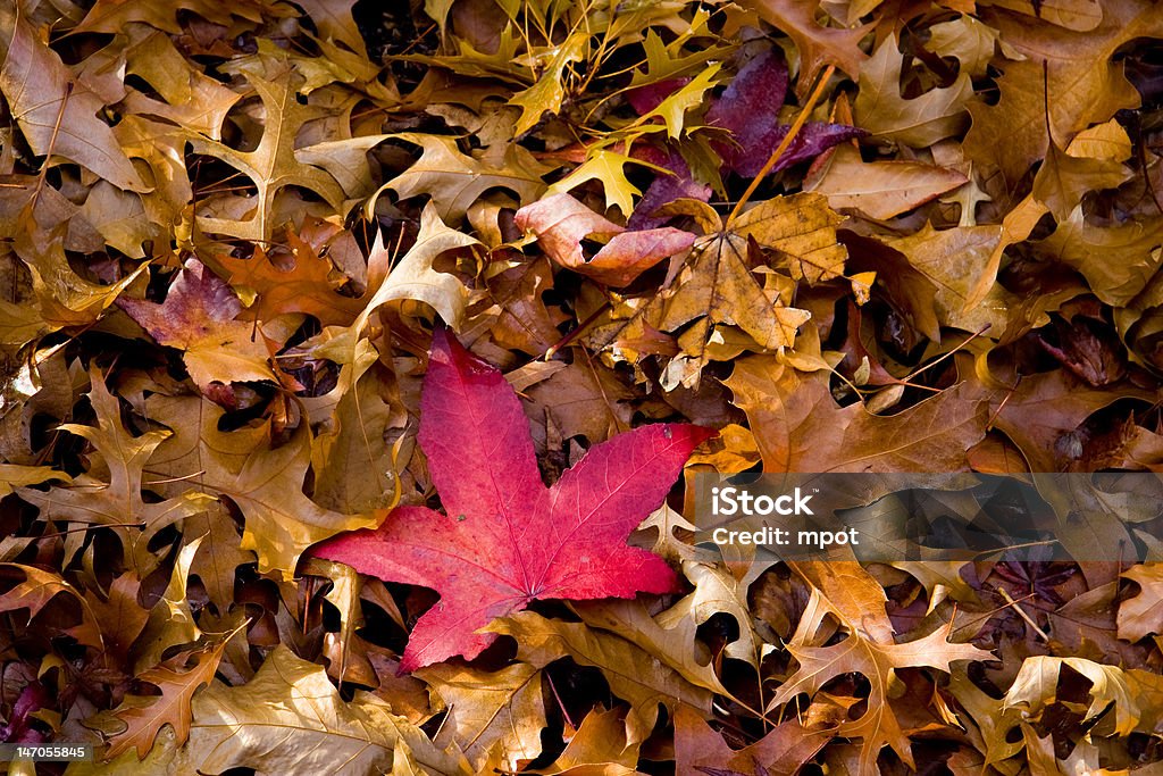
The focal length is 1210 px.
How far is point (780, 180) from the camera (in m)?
0.43
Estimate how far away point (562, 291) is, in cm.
42.1
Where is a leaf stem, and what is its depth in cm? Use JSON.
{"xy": [783, 143], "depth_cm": 42.4}
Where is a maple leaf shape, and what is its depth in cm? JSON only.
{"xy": [515, 511], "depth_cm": 38.2}
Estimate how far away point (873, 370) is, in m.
0.41
